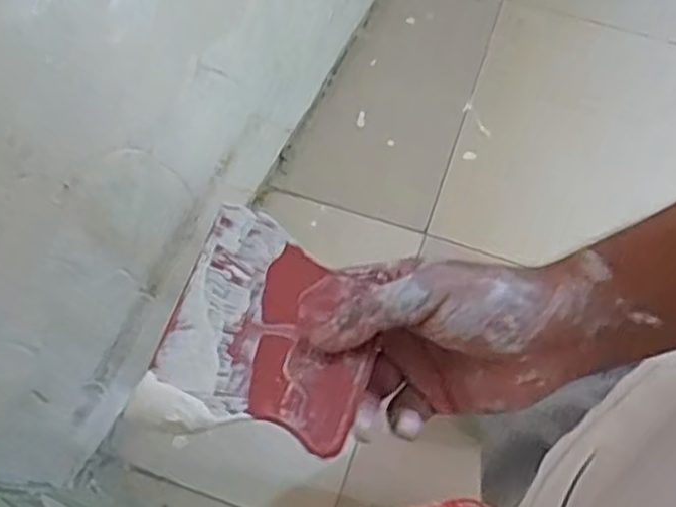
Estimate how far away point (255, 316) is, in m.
0.380
